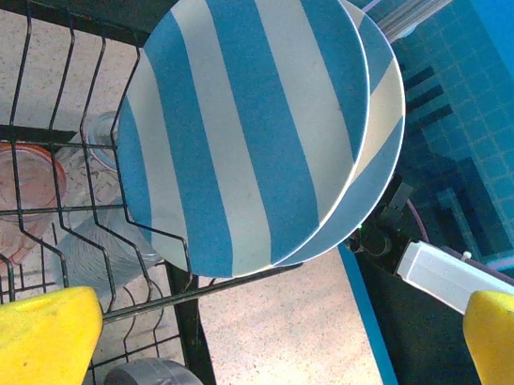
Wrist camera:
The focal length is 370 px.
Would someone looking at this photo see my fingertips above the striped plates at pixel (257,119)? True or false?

False.

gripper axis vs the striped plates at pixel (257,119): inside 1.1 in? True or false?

True.

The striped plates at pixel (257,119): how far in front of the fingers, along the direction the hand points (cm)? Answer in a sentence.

The approach depth from the fingertips to the striped plates at pixel (257,119) is about 14.8 cm.

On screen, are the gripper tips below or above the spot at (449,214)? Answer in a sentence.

The gripper tips appear below the spot at (449,214) in the image.

